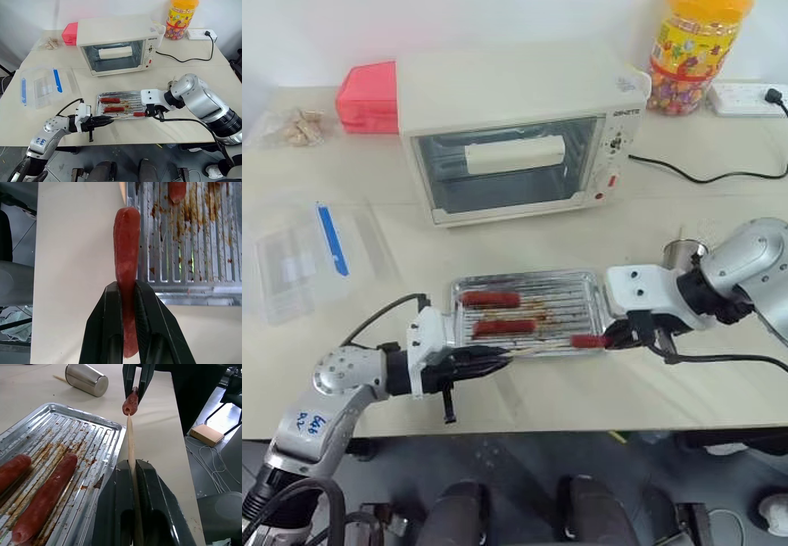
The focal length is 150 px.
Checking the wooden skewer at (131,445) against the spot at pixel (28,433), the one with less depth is the wooden skewer at (131,445).
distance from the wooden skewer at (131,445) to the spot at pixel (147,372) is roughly 10.2 centimeters
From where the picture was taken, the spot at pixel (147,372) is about 15.9 centimeters away.
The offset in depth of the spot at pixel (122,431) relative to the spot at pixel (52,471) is 6.2 centimeters.
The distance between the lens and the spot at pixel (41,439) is 21.2 centimeters.
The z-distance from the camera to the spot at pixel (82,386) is 35.4 centimeters.
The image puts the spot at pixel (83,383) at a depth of 34.7 centimeters.
